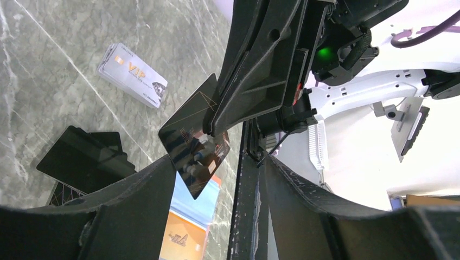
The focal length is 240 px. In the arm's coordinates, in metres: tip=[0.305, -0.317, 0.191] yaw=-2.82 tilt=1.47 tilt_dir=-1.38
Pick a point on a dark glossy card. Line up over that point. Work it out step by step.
Dark glossy card: pixel (195, 146)
Spot straight below the gripper: (198, 165)
Offset right in the picture ≈ -0.011 m
Offset up in the picture ≈ 0.008 m
Picture right, in the arm's axes = (cos(yaw), sin(yaw)) = (cos(-2.82), sin(-2.82)) = (-0.949, -0.316)
Picture up, in the arm's axes = (-sin(yaw), cos(yaw)) = (0.316, -0.949)
Move = offset right · picture right + offset up · picture up = -0.011 · (-0.949, -0.316) + 0.008 · (0.316, -0.949) = (0.013, -0.004) m
Target = tip + move = (0.305, -0.317) + (0.013, -0.004) = (0.318, -0.321) m
Distance to move = √(0.013² + (-0.004)²) = 0.014 m
Lined up to begin with (within 0.02 m)? 0.014 < 0.02, so yes
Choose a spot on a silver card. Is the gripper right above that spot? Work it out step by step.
Silver card: pixel (133, 76)
Spot straight below the gripper: (198, 165)
Offset right in the picture ≈ -0.002 m
Offset up in the picture ≈ 0.161 m
Picture right, in the arm's axes = (cos(yaw), sin(yaw)) = (cos(-2.82), sin(-2.82)) = (-0.949, -0.316)
Picture up, in the arm's axes = (-sin(yaw), cos(yaw)) = (0.316, -0.949)
Move = offset right · picture right + offset up · picture up = -0.002 · (-0.949, -0.316) + 0.161 · (0.316, -0.949) = (0.053, -0.152) m
Target = tip + move = (0.305, -0.317) + (0.053, -0.152) = (0.358, -0.469) m
Distance to move = √(0.053² + (-0.152)²) = 0.161 m
Lined up (within 0.02 m)? 0.161 ≥ 0.02, so no
